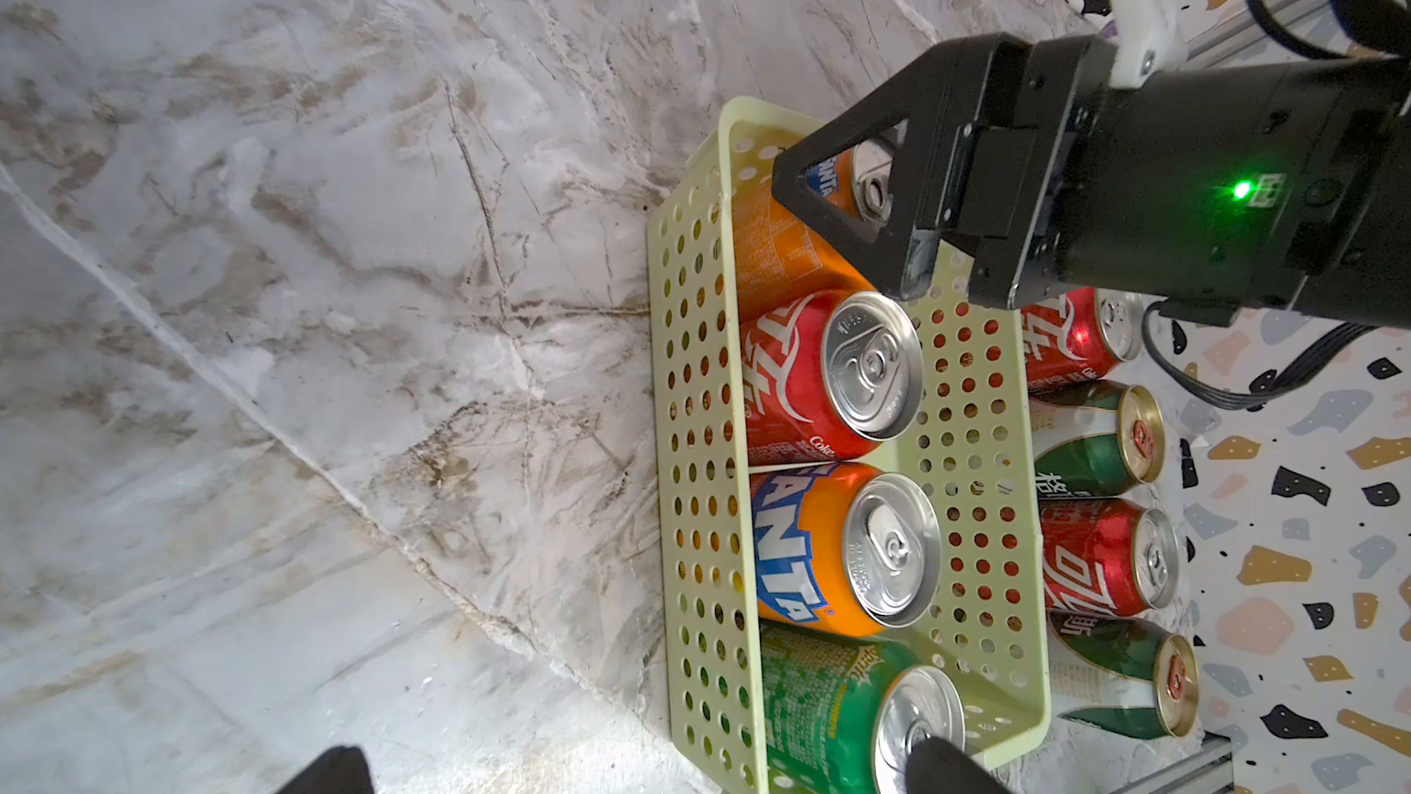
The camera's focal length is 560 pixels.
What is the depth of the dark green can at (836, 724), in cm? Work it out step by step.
True size ≈ 7.7 cm
Endpoints: (765, 714), (963, 742)
Size in the image = √((963 - 765)² + (742 - 714)²) = 200 px
Depth = focal length · true size / size in the image = 560 · 7.7 / 200 = 21.6 cm
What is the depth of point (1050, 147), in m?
0.150
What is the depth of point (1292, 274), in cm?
13.9
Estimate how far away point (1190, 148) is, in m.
0.147
